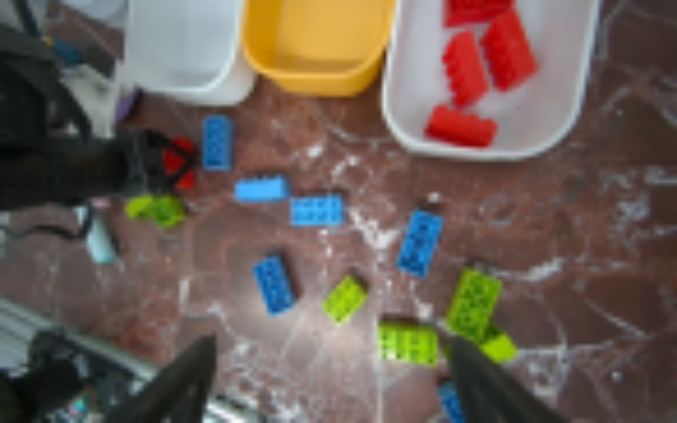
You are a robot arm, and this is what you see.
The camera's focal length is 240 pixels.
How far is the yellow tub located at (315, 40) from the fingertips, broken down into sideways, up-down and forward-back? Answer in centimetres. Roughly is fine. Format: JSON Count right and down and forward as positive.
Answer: {"right_cm": -1, "down_cm": -14, "forward_cm": 31}
